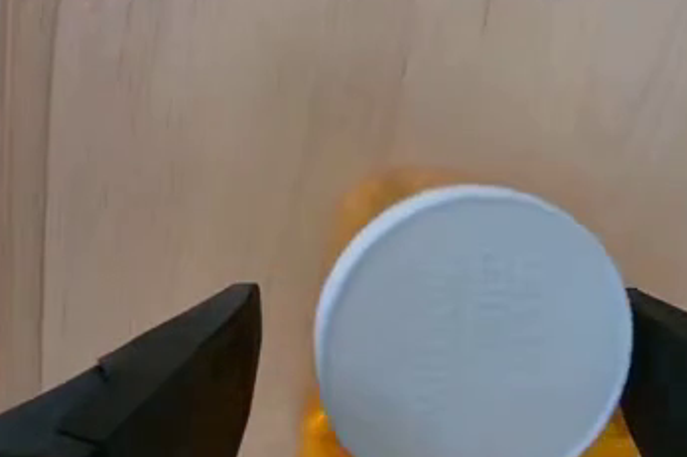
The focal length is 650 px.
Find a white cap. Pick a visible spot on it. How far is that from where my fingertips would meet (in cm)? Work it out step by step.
Where the fingertips would meet: at (447, 318), depth ~ 11.0 cm
White cap: at (473, 338), depth ~ 9.1 cm
Ahead = object depth - fingertip depth = 9.1 - 11.0 = -1.9 cm
Right of the fingertips ~ 0.2 cm
Down from the fingertips ~ 0.0 cm
Total distance = sqrt(ahead**2 + right**2 + down**2) = sqrt((-1.9)**2 + 0.2**2 + 0.0**2) = 1.9 cm
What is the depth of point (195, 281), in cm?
15.4
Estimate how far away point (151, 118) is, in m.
0.146
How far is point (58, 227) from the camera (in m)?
0.147
